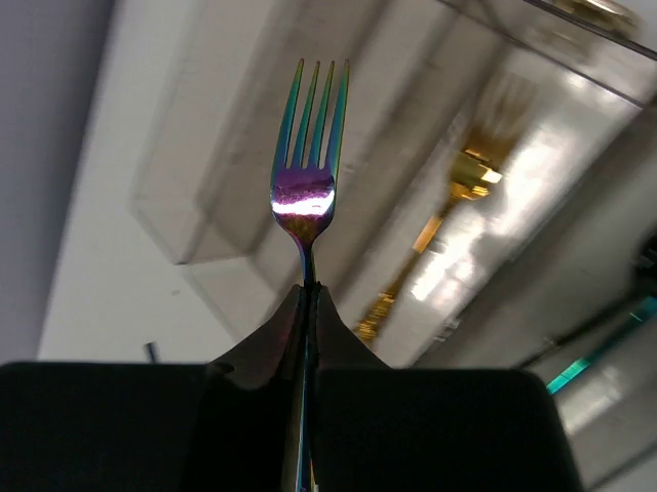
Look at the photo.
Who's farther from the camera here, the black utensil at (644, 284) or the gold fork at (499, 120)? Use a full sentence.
Depth comparison of the black utensil at (644, 284) and the gold fork at (499, 120): the farther is the gold fork.
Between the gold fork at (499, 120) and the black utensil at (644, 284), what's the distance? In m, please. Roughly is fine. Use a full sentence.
Between the gold fork at (499, 120) and the black utensil at (644, 284), the distance is 0.10 metres.
